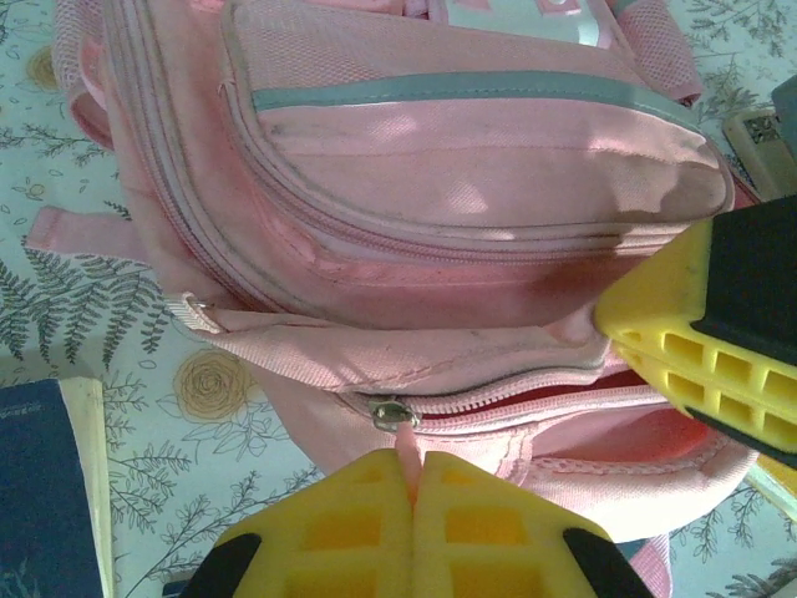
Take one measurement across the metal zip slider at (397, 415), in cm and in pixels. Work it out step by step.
True size ~ 1.2 cm
Opposite edges: (373, 417), (415, 414)
Apparent size = sqrt((415 - 373)**2 + (417 - 414)**2) = 42 px
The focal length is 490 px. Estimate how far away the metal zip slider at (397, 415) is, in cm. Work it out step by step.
Distance = focal length * true size / apparent size = 490 * 1.2 / 42 = 14.0 cm
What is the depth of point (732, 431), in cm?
13.2
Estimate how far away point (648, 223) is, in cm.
18.0
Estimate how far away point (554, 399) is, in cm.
14.4
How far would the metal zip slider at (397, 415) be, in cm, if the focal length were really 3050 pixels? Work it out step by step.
Distance = focal length * true size / apparent size = 3050 * 1.2 / 42 = 87.1 cm
